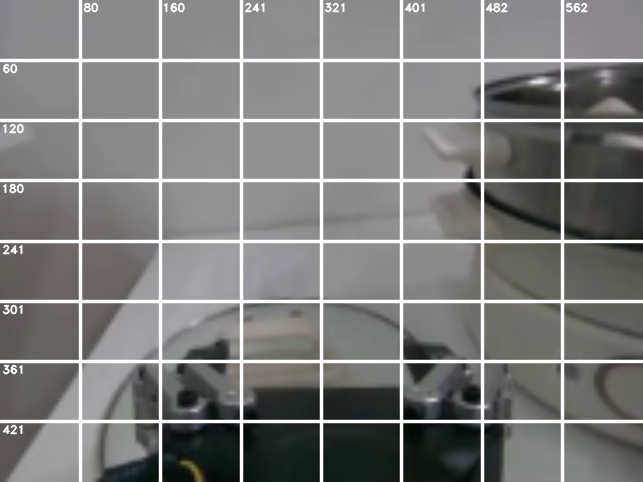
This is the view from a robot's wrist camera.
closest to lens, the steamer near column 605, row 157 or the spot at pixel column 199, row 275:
steamer near column 605, row 157
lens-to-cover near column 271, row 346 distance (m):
0.347
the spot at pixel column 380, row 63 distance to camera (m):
0.614
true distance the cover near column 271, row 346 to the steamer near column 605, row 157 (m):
0.256
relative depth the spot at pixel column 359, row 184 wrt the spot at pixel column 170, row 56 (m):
0.095
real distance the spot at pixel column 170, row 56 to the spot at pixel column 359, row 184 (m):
0.332
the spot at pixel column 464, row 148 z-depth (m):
0.304
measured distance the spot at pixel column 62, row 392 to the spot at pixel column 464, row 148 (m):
0.876
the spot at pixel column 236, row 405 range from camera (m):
0.149
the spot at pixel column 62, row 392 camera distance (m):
0.814
